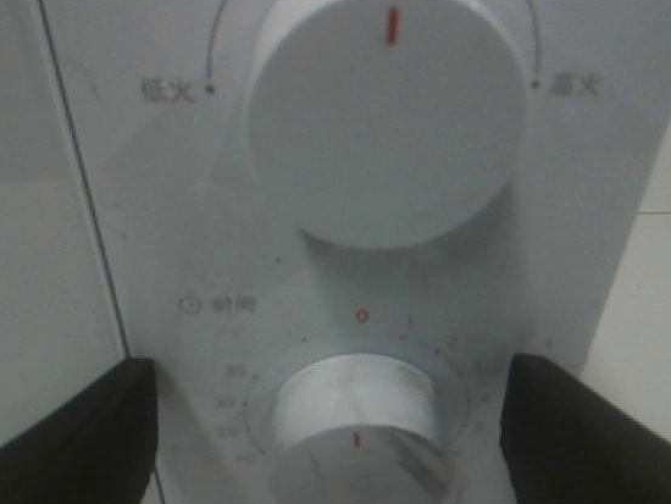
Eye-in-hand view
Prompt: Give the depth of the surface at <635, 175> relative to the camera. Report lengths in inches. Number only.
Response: 4.0

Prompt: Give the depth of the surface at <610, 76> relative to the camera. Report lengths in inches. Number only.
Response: 3.6

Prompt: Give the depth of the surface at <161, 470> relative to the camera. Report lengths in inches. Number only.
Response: 5.7

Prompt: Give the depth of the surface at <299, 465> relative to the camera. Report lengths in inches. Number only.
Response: 4.7

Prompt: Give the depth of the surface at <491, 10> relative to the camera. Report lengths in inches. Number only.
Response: 3.4

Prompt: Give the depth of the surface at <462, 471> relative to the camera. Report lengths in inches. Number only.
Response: 5.8

